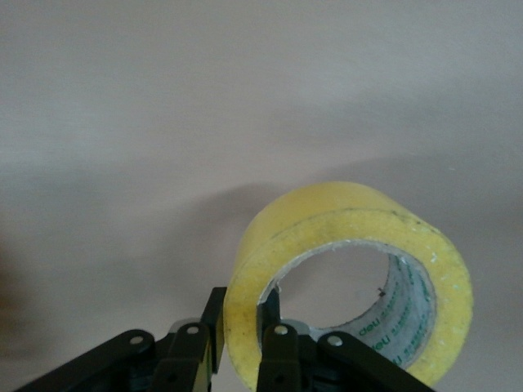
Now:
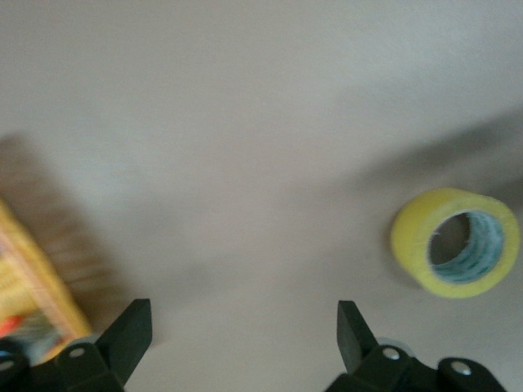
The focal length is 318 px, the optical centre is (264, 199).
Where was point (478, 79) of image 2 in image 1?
out of view
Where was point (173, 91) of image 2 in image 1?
[142, 34]
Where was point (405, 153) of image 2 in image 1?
[427, 180]
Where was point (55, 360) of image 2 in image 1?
on the gripper
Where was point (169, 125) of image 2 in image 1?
[128, 82]
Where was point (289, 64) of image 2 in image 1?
[310, 35]
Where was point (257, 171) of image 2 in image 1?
[241, 170]
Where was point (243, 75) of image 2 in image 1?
[245, 35]
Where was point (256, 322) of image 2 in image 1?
hidden
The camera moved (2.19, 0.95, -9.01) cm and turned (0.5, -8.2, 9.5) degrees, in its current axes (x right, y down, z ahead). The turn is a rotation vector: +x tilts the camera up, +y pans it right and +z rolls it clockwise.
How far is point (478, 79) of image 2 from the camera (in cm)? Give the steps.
In image 1: out of view, so can't triangulate
Depth ≈ 32.8 cm
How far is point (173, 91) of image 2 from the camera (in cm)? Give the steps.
In image 1: (142, 34)
Lens distortion: small
Without the rotation = (142, 34) rotated by (-0.5, 8.2, -9.5) degrees = (168, 63)
Disparity in y = 63 − 91 = -28 px
Pixels from centre = 63 − 199 = -136 px
Depth = (focal length × move down − pixels from centre × move ahead) ÷ disparity = (318 × 0.95 − (-136) × (-9.01)) ÷ (-28) = (302.1 − 1225.36) ÷ (-28) = -923.26 ÷ (-28) = 33.0 cm
